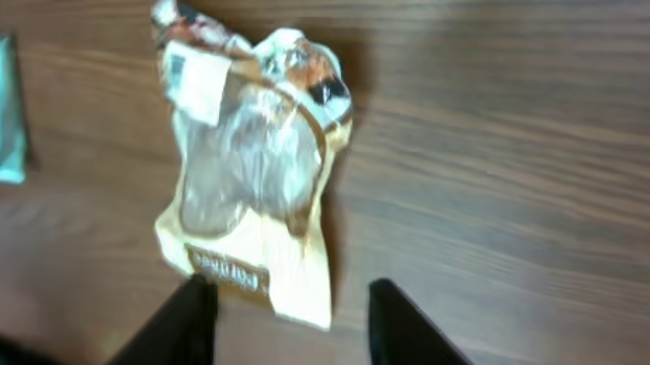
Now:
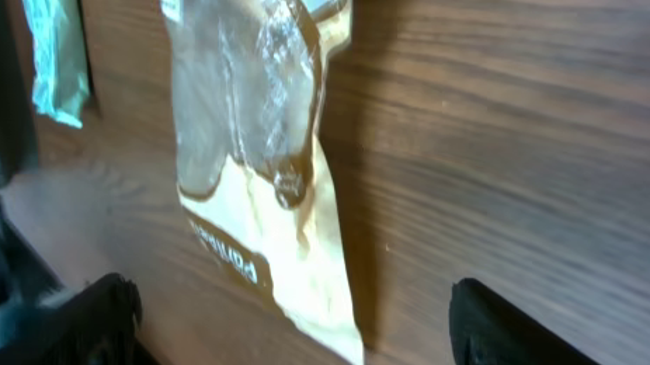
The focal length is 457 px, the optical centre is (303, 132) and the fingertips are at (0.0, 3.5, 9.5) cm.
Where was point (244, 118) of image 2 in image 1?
[268, 187]
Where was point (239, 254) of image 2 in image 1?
[242, 271]
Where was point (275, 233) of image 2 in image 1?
[279, 254]
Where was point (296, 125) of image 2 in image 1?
[308, 190]
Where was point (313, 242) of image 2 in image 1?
[309, 255]
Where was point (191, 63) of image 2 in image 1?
[225, 153]
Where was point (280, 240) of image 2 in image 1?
[282, 258]
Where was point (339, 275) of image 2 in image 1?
[323, 273]
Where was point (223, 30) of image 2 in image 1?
[258, 135]
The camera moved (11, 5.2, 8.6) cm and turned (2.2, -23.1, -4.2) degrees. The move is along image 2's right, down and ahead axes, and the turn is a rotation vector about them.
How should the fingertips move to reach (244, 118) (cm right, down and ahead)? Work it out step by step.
In image 1: (268, 187)
Lens distortion: small
With the camera's turn undone = (268, 187) rotated by (-2.2, 23.1, 4.2) degrees = (453, 213)
Shift in x = 453 - 244 = 209 px
Pixels from centre = 453 - 303 = 150 px
Depth = (focal length * move right - pixels from centre * move ahead) / shift = (457 * 11 - 150 * 8.6) / 209 = (5027 - 1290) / 209 = 3737 / 209 = 17.9 cm
Right of the camera = (x - centre x) * depth / focal length = (244 - 303) * 17.9 / 457 = -2.3 cm
Down from the camera = (y - centre y) * depth / focal length = (118 - 132) * 17.9 / 457 = -0.5 cm
Offset = (right, down, depth) - fingertips = (-2.3, -0.5, 17.9) - (0.0, 3.5, 9.5) = (-2.3, -4.0, 8.4) cm
Is that point where the fingertips would close? no
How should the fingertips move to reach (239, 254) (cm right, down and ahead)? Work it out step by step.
In image 1: (242, 271)
Lens distortion: small
With the camera's turn undone = (242, 271) rotated by (-2.2, 23.1, 4.2) degrees = (419, 296)
Shift in x = 419 - 239 = 180 px
Pixels from centre = 419 - 303 = 116 px
Depth = (focal length * move right - pixels from centre * move ahead) / shift = (457 * 11 - 116 * 8.6) / 180 = (5027 - 997.6) / 180 = 4029.4 / 180 = 22.4 cm
Right of the camera = (x - centre x) * depth / focal length = (239 - 303) * 22.4 / 457 = -3.1 cm
Down from the camera = (y - centre y) * depth / focal length = (254 - 132) * 22.4 / 457 = 6.0 cm
Offset = (right, down, depth) - fingertips = (-3.1, 6.0, 22.4) - (0.0, 3.5, 9.5) = (-3.1, 2.5, 12.9) cm
Is that point where the fingertips would close? no
